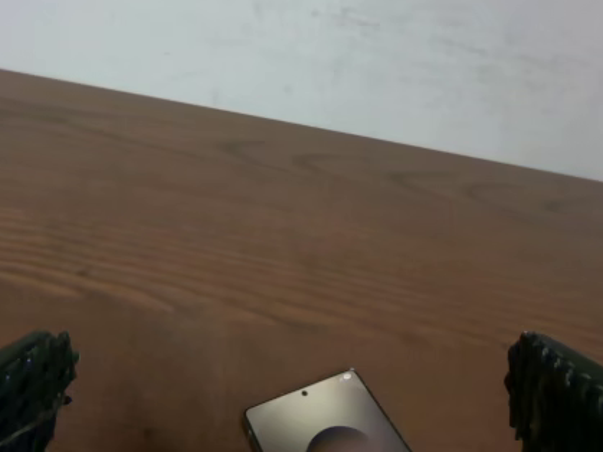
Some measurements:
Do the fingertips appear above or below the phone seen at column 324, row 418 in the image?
Above.
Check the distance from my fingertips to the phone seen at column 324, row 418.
191 mm.
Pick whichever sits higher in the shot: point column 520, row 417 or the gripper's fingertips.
The gripper's fingertips.
